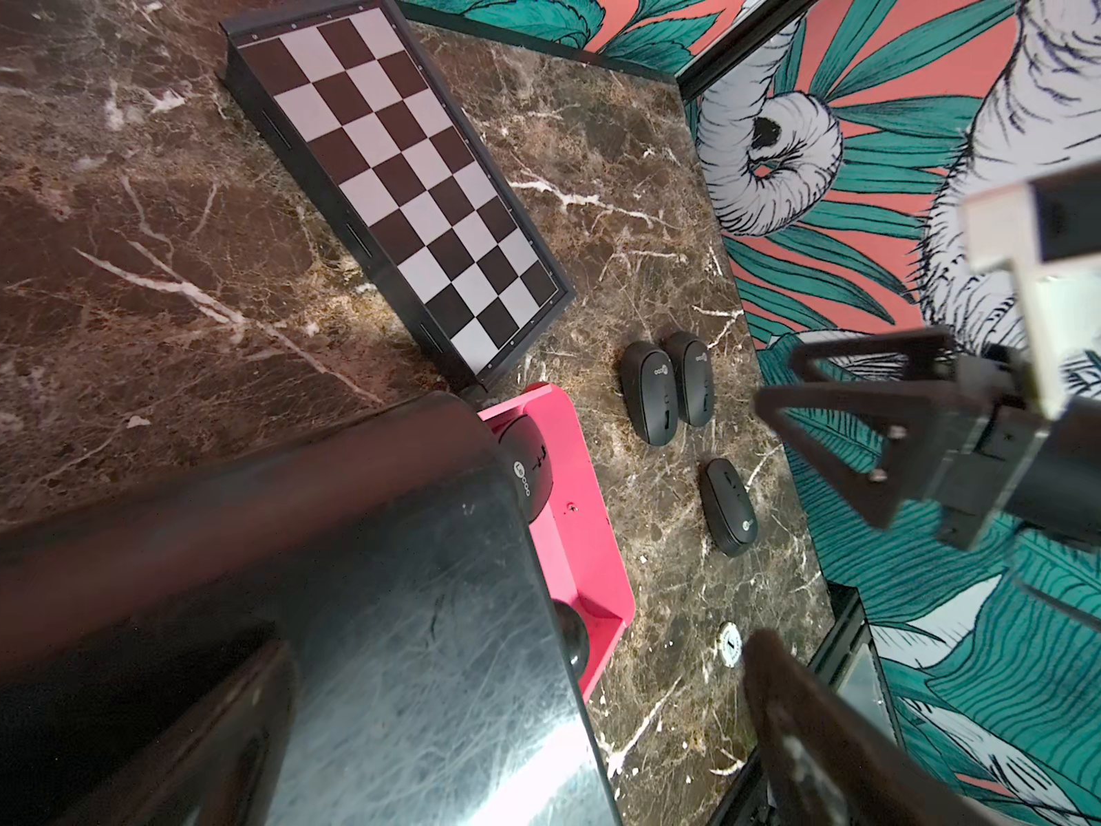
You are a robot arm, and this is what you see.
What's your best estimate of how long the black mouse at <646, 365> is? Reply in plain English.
The estimated length of the black mouse at <646, 365> is 95 mm.
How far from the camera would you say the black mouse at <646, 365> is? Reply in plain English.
The black mouse at <646, 365> is at a depth of 435 mm.
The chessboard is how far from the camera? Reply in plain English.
The chessboard lies at roughly 303 mm from the camera.
